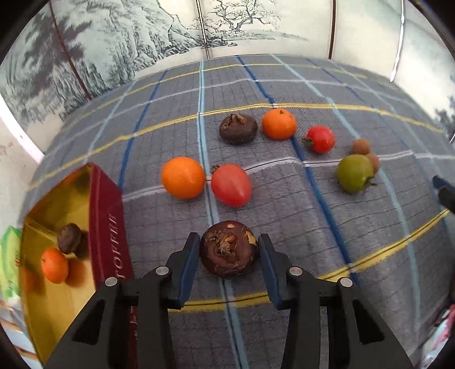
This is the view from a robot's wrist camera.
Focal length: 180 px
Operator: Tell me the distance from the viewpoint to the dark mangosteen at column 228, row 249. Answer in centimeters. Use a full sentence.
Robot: The distance between the lens and the dark mangosteen at column 228, row 249 is 10.6 cm.
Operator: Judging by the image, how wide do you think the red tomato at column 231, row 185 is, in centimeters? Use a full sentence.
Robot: The width across the red tomato at column 231, row 185 works out to 2.9 cm.
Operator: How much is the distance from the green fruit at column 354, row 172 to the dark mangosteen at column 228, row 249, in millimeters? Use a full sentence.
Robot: The segment joining the green fruit at column 354, row 172 and the dark mangosteen at column 228, row 249 has a length of 121 mm.
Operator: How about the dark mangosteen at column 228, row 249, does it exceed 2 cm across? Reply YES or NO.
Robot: YES
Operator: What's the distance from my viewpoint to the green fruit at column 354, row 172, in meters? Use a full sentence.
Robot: The depth of the green fruit at column 354, row 172 is 0.120 m.
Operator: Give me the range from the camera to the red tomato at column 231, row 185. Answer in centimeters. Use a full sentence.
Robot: The depth of the red tomato at column 231, row 185 is 12.9 cm.
